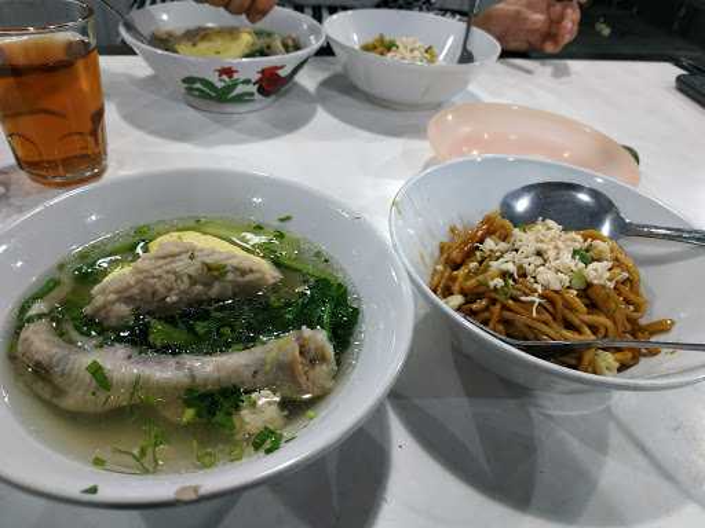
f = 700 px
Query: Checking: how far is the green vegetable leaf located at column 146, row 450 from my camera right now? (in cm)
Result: Roughly 27.6 centimeters.
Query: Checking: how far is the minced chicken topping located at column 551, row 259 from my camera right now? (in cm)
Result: Roughly 36.2 centimeters.
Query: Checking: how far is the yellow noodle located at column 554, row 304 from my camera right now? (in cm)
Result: Roughly 35.4 centimeters.
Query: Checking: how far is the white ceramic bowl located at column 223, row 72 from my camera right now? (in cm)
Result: Roughly 50.4 centimeters.
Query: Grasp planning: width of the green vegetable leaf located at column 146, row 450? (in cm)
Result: My estimate is 1.9 centimeters.
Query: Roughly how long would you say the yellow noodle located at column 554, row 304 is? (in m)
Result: Around 0.122 meters, longest side.
